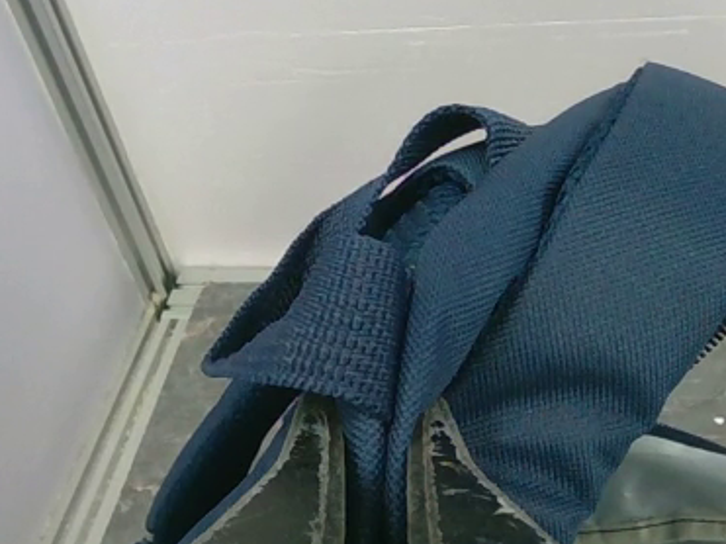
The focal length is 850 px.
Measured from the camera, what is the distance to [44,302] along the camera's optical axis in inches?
27.80

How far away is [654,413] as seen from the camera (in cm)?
14.5

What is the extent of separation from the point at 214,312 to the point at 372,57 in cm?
29.0

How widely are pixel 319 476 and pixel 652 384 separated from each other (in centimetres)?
6.8

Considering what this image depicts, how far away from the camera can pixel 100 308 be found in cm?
79.1

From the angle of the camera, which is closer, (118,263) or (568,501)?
(568,501)

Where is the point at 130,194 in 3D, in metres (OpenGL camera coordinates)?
(-0.218, 0.072, -0.805)

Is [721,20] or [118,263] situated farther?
[118,263]

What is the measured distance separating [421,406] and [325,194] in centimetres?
67.2

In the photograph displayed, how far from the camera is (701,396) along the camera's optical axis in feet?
2.13

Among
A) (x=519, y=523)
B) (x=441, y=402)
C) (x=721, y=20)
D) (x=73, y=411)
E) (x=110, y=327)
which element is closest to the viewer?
(x=519, y=523)

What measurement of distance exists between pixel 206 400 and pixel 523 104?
1.196 ft

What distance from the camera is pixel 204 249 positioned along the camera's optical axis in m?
0.86

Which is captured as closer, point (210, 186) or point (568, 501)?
point (568, 501)

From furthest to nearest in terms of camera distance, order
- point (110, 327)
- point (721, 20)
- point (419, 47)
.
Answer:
1. point (110, 327)
2. point (419, 47)
3. point (721, 20)

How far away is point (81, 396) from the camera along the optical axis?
2.494ft

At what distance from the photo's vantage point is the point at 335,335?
12.5 cm

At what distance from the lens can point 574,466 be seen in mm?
141

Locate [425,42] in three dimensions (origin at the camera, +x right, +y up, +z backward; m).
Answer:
(0.049, 0.178, -0.665)

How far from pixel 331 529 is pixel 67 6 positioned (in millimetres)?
696

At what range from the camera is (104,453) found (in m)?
0.73

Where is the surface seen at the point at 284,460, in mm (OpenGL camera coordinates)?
(-10, -24, -109)

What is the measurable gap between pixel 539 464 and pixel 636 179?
0.05m
